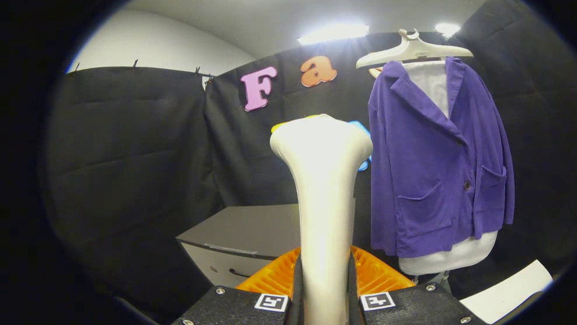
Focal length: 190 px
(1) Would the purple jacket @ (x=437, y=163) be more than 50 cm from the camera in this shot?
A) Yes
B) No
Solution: B
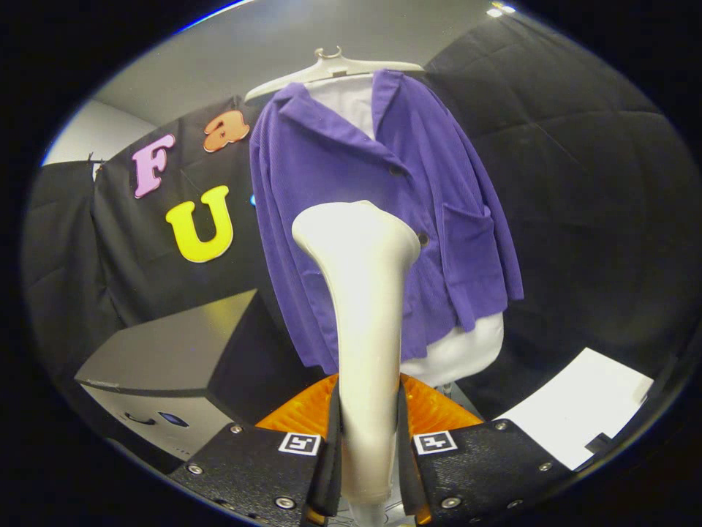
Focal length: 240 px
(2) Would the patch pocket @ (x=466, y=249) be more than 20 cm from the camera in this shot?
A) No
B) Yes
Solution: B
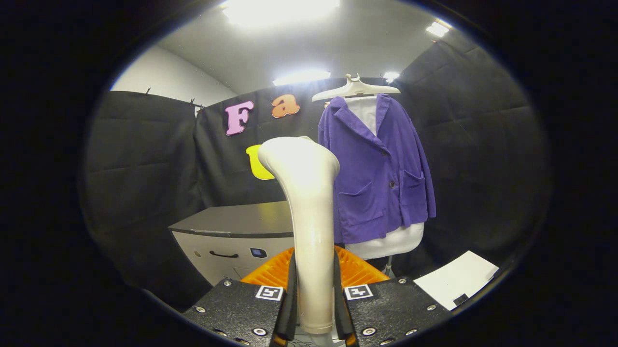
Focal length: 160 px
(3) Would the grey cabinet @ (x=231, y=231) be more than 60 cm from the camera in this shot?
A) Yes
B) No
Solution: B
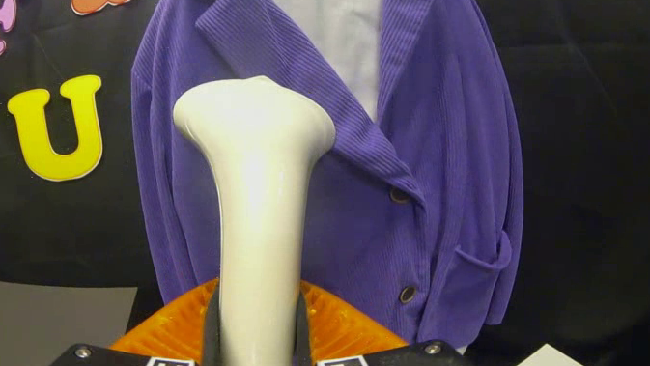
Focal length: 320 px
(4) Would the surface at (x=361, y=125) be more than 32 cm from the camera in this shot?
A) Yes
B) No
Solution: B
